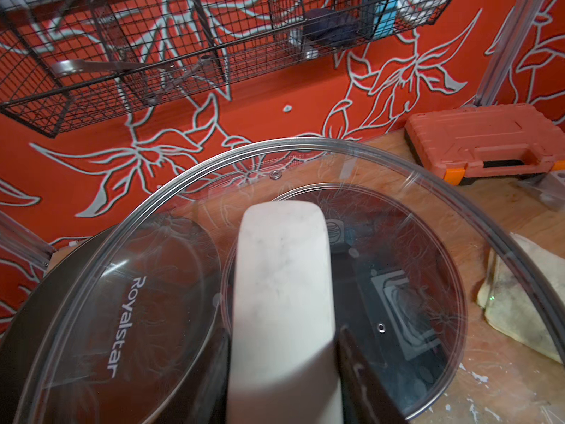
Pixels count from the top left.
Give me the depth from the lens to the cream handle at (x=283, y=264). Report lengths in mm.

The cream handle at (x=283, y=264) sits about 96 millimetres away.

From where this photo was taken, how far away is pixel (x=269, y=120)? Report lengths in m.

It's 0.524 metres away.

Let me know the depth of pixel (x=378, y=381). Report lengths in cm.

6.8 centimetres, roughly.

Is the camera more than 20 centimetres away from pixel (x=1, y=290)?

Yes.

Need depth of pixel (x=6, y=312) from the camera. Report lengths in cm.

The depth is 45.5 centimetres.

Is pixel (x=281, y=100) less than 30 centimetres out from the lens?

No.

